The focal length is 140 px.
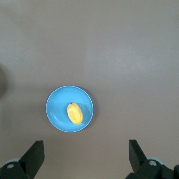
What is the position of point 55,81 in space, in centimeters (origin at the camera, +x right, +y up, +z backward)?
(-14.4, 3.4, -61.7)

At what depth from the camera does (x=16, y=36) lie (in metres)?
0.609

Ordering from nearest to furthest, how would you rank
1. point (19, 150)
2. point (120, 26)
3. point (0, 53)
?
1. point (120, 26)
2. point (0, 53)
3. point (19, 150)

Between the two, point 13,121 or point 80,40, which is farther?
point 13,121

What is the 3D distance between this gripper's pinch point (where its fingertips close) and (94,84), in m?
0.450

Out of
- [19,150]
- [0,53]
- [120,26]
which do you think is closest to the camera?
[120,26]

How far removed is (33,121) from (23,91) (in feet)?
0.452

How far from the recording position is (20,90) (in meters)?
0.634

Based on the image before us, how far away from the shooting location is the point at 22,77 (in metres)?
0.626

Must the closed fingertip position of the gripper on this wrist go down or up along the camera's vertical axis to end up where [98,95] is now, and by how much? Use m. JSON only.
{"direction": "up", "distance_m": 0.033}

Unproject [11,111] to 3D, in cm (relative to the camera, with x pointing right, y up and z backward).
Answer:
(-34.3, -9.8, -64.8)

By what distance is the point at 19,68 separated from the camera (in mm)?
623

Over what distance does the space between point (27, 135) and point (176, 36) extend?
30.01 inches

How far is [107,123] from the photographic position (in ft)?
2.030

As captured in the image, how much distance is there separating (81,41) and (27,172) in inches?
21.34

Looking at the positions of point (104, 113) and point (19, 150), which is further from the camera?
point (19, 150)

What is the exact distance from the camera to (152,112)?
1.964 ft

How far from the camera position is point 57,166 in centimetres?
66.0

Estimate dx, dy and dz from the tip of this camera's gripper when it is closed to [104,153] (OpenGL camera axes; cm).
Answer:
(7.1, -22.4, -47.1)

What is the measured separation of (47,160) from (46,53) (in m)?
0.476

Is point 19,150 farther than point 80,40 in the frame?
Yes

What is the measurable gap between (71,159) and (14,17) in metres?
0.651

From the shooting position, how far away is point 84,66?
60.0cm

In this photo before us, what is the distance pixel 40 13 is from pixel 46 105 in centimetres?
37.8

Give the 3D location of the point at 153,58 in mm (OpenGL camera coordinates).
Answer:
(262, 127, -575)

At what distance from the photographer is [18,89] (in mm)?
634

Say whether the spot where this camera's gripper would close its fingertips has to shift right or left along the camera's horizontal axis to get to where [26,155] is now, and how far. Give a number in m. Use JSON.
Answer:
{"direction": "left", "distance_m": 0.049}
